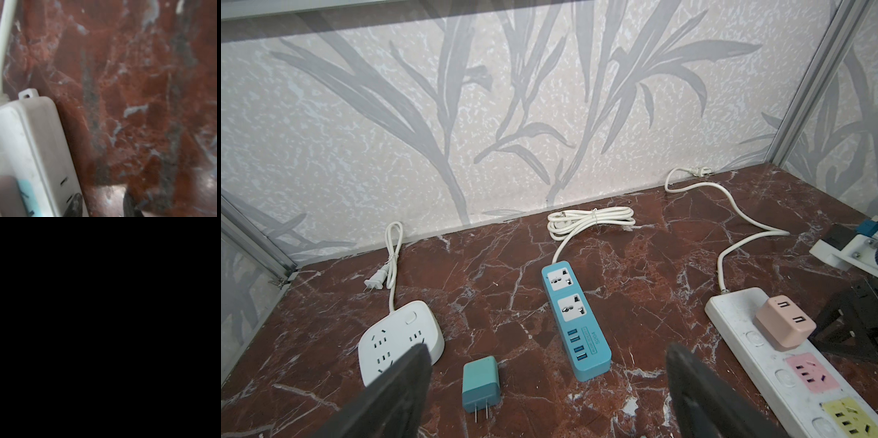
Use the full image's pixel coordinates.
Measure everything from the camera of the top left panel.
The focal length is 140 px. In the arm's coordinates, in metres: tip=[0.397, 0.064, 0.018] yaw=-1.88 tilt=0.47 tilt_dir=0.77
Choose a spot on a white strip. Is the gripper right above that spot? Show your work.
White strip: pixel (7, 142)
Where the gripper would land: (104, 191)
Offset right in the picture ≈ -0.051 m
Offset up in the picture ≈ 0.040 m
Picture right, in the arm's axes = (cos(yaw), sin(yaw)) = (cos(-1.88), sin(-1.88)) = (-0.304, -0.953)
Picture up, in the arm's axes = (-sin(yaw), cos(yaw)) = (0.953, -0.304)
Move = offset right * picture right + offset up * picture up = -0.051 * (-0.304, -0.953) + 0.040 * (0.953, -0.304) = (0.054, 0.036) m
Target = tip + move = (0.397, 0.064) + (0.054, 0.036) = (0.451, 0.100) m
Length of the move = sqrt(0.054^2 + 0.036^2) = 0.065 m
Lined up (within 0.02 m)? 0.065 >= 0.02, so no
